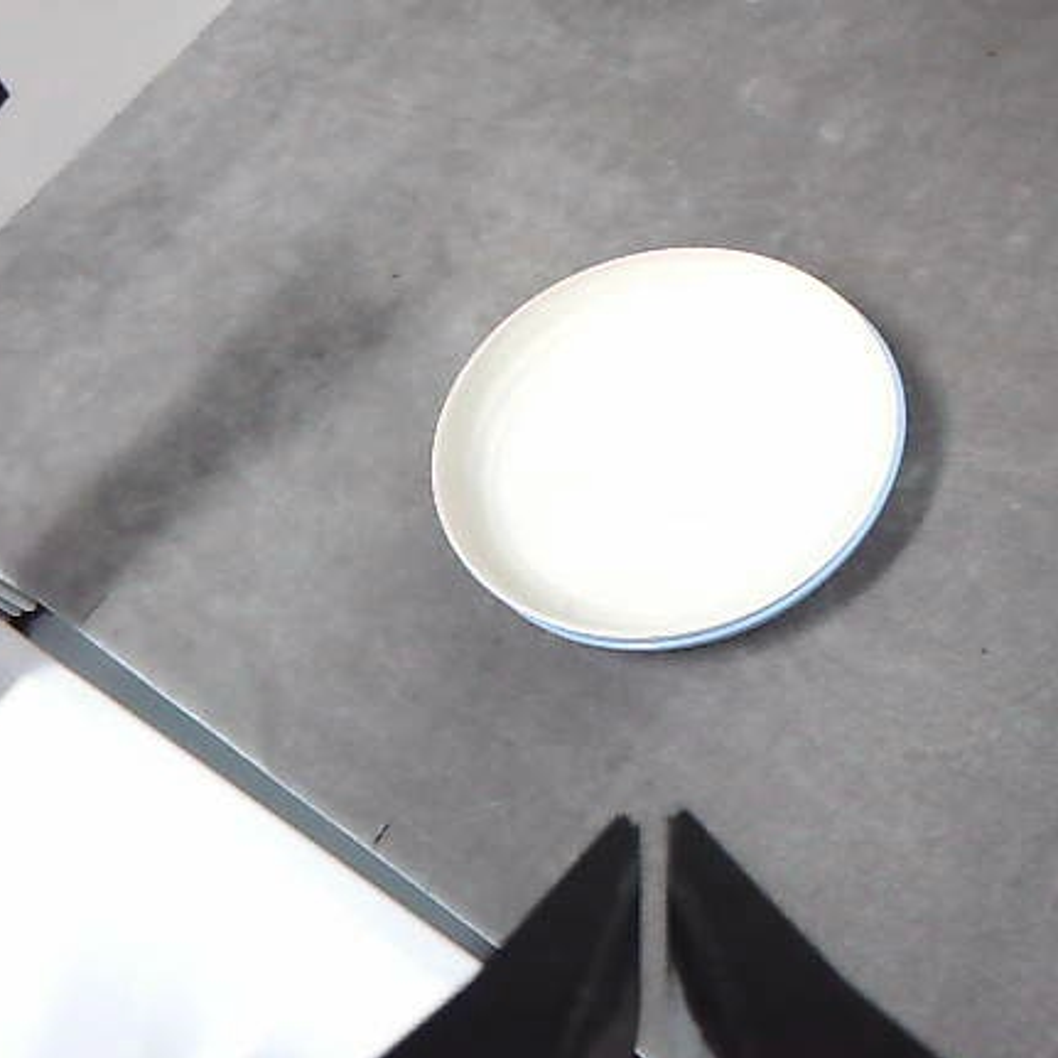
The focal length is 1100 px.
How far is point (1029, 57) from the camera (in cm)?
56.5
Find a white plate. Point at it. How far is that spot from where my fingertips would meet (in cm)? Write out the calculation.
Where the fingertips would meet: at (657, 851), depth ≈ 12.3 cm
White plate: at (666, 438), depth ≈ 49.7 cm
Forward = object depth - fingertip depth = 49.7 - 12.3 = 37.4 cm
Right of the fingertips ≈ 0.7 cm
Down from the fingertips ≈ -9.6 cm
Straight-line distance = √(forward² + right² + down²) = √(37.4² + 0.7² + (-9.6)²) = 38.6 cm
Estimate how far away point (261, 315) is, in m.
0.631
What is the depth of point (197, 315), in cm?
64.7
